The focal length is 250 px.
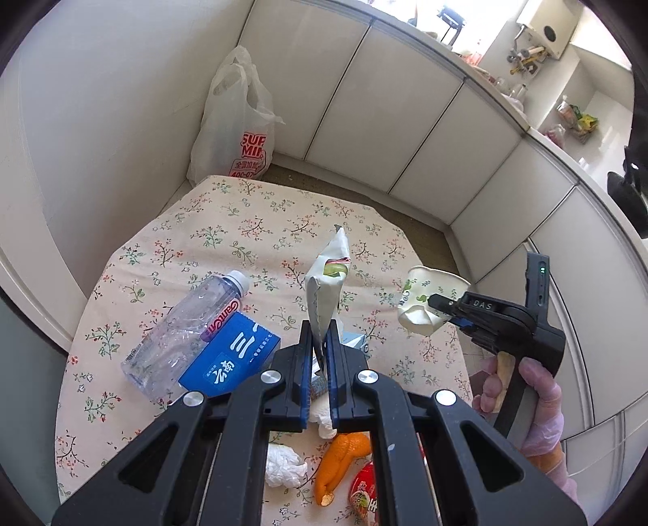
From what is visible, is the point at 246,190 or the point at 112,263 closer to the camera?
the point at 112,263

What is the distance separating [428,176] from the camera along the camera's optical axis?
97.2 centimetres

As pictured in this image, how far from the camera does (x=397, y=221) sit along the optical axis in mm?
1105

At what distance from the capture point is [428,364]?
14.19 inches

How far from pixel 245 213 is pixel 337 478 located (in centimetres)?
40.9

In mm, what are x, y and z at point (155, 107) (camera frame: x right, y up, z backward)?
(-362, 356, -377)

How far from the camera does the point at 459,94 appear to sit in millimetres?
665

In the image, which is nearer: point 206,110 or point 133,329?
point 133,329

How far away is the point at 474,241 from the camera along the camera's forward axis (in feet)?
3.231

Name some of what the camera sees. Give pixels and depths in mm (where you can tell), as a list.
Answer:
- floral table (243, 227): 389 mm
- red packet (363, 492)
- white plastic shopping bag (237, 121): 628 mm
- crumpled silver snack wrapper (326, 287): 98 mm
- clear plastic bottle (182, 328)
- small milk carton (357, 342)

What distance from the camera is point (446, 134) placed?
80.9 cm

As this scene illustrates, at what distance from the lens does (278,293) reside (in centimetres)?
34.0

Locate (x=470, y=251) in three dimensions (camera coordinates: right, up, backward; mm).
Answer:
(694, 73, -998)

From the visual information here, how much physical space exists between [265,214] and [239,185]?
9.3cm

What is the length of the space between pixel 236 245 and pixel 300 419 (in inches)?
12.86

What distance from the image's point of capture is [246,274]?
1.117ft

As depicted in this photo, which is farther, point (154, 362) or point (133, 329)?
point (133, 329)

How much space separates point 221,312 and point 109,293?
0.165 meters
